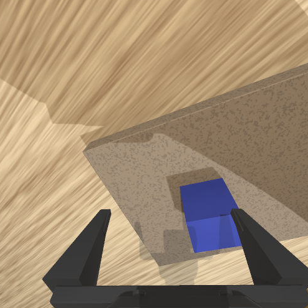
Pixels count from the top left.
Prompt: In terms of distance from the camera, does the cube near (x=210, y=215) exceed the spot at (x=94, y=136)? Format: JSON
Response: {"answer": false}

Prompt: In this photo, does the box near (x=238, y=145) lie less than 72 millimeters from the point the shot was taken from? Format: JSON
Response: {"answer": false}

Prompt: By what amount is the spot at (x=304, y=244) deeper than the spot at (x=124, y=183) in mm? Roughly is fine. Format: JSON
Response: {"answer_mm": 92}

